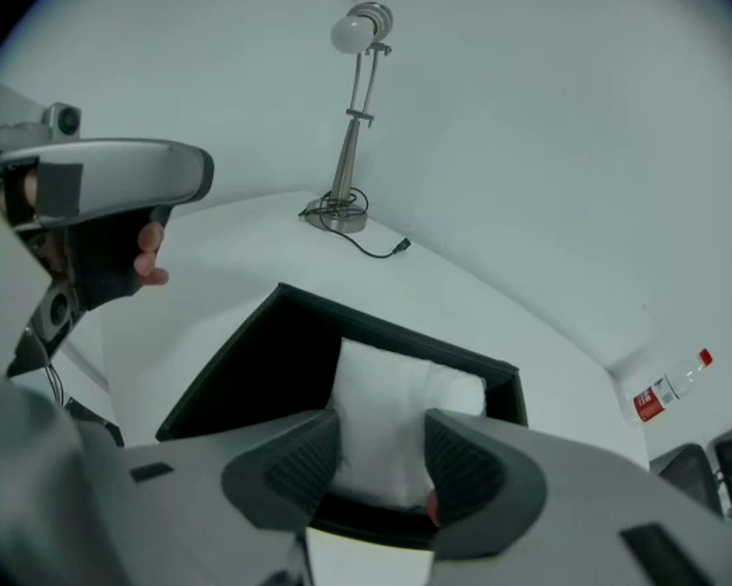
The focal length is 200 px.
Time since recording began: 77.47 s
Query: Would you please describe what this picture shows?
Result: A gripper's jaws are around a soft white item at an open black box on a white table, with a desk lamp behind it, a bottle to the right and another hand-held gripper to the left.
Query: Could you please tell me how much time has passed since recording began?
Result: 77.47 seconds have passed since recording began.
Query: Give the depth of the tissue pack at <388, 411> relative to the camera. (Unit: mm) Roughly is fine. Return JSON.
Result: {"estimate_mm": 104}
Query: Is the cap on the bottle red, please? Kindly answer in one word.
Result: Yes
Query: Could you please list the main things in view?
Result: Desk lamp, black box, white soft package, bottle, grippers, table
